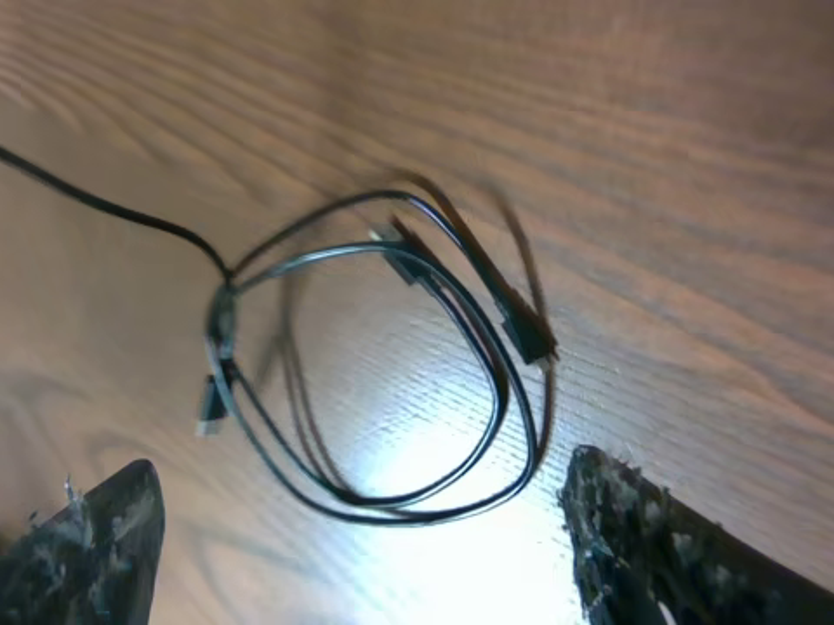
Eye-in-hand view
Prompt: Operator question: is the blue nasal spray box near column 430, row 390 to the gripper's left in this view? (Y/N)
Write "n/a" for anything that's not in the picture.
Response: n/a

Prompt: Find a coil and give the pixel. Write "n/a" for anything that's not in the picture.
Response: column 372, row 349

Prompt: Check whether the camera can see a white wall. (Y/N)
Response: N.

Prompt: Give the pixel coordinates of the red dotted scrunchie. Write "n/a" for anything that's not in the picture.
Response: n/a

